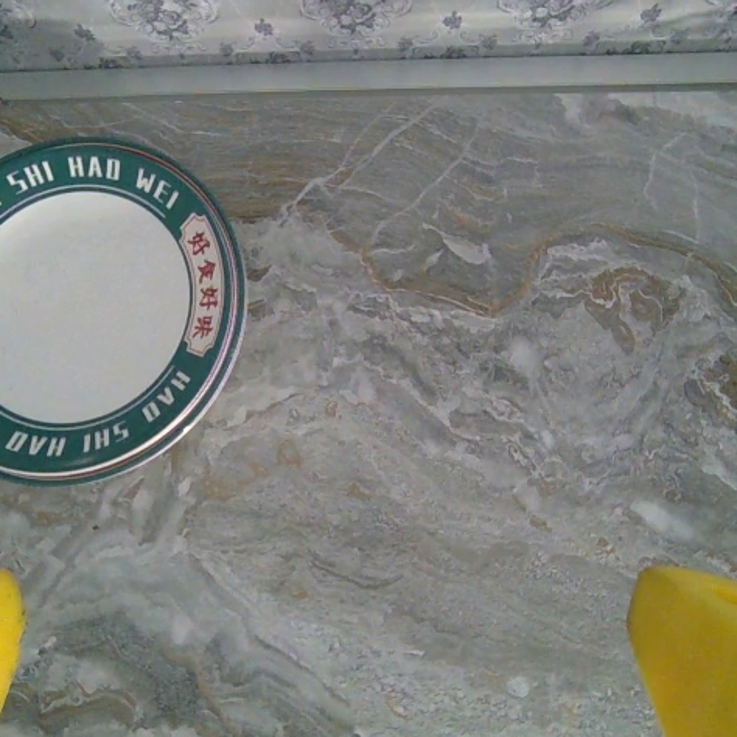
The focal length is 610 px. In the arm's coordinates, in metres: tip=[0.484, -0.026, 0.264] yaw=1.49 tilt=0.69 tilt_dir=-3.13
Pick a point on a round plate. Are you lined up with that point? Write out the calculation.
Round plate: pixel (70, 294)
Going straight down, the gripper lands at: (356, 547)
Offset right in the picture ≈ -0.155 m
Offset up in the picture ≈ 0.135 m
Picture right, in the arm's axes = (cos(yaw), sin(yaw)) = (cos(1.49), sin(1.49)) = (0.081, 0.997)
Picture up, in the arm's axes = (-sin(yaw), cos(yaw)) = (-0.997, 0.081)
Move = offset right · picture right + offset up · picture up = -0.155 · (0.081, 0.997) + 0.135 · (-0.997, 0.081) = (-0.147, -0.144) m
Goal = tip + move = (0.484, -0.026) + (-0.147, -0.144) = (0.337, -0.170) m
Length of the move = √((-0.147)² + (-0.144)²) = 0.206 m
Lined up (within 0.02 m)? 0.206 ≥ 0.02, so no
